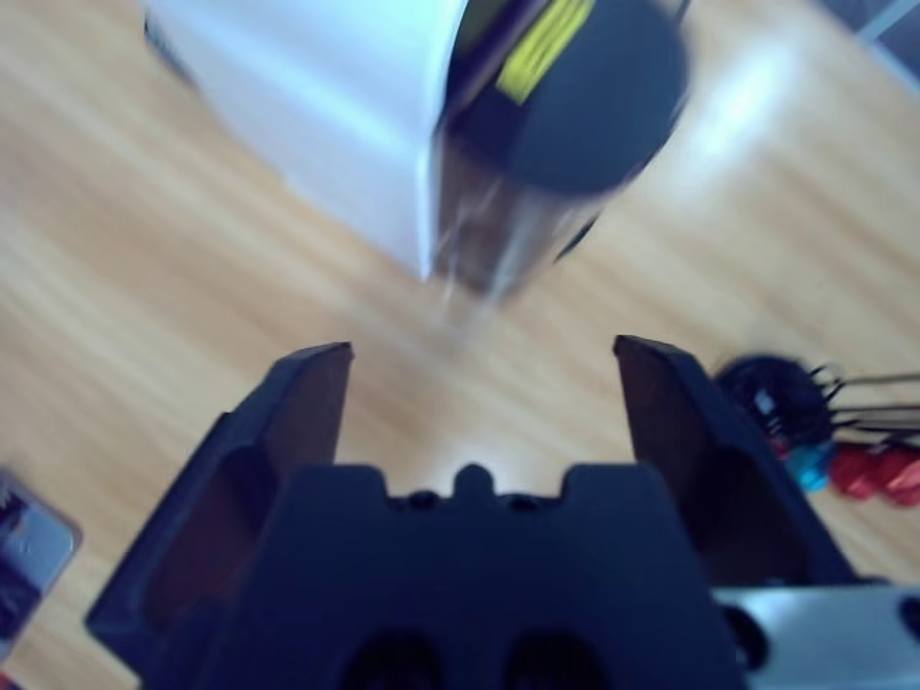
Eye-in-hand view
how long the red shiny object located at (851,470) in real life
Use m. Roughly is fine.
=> 0.03
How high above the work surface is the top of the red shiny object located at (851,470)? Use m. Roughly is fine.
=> 0.11
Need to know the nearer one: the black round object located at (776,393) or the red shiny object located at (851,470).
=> red shiny object
